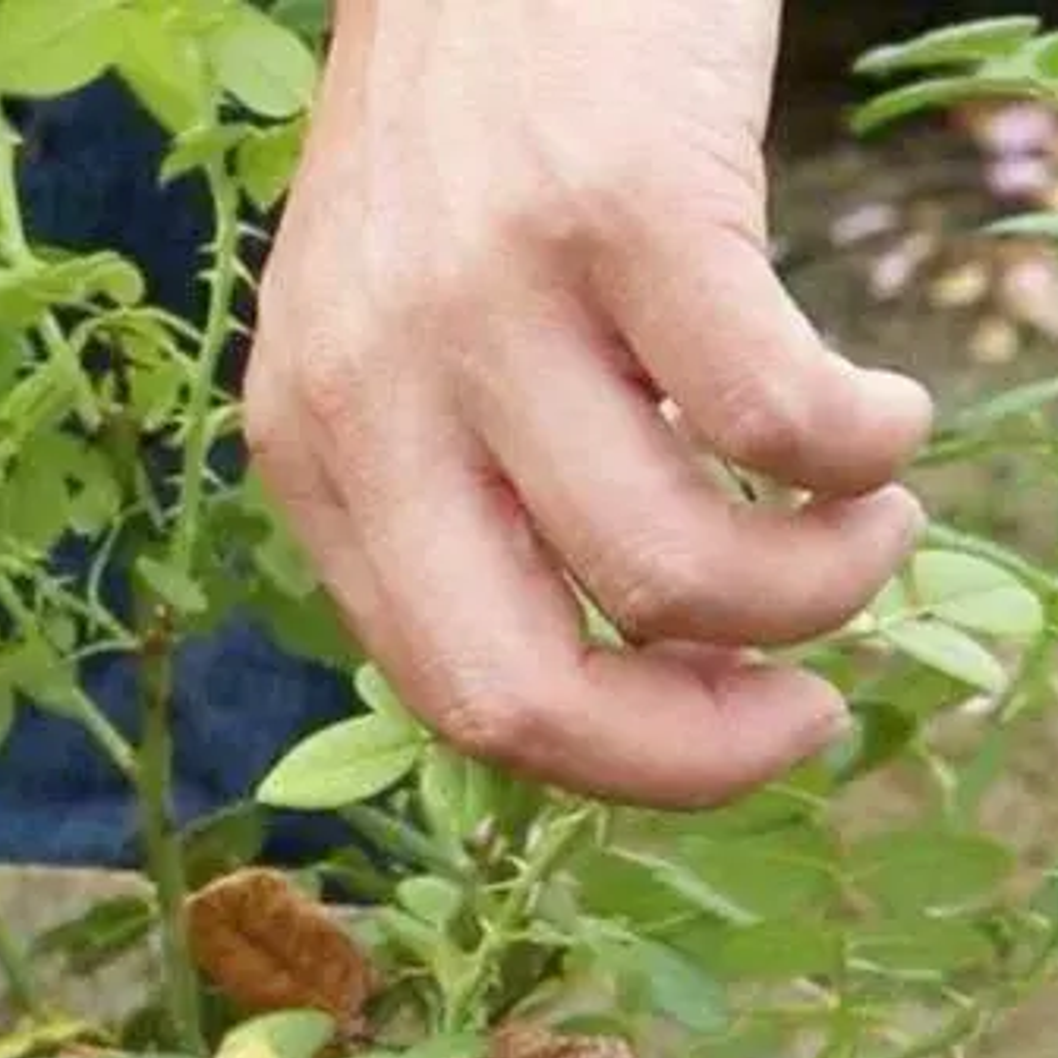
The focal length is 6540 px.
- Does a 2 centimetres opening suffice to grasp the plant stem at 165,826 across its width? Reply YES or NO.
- YES
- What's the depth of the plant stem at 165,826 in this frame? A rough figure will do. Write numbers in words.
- one hundred thirty centimetres
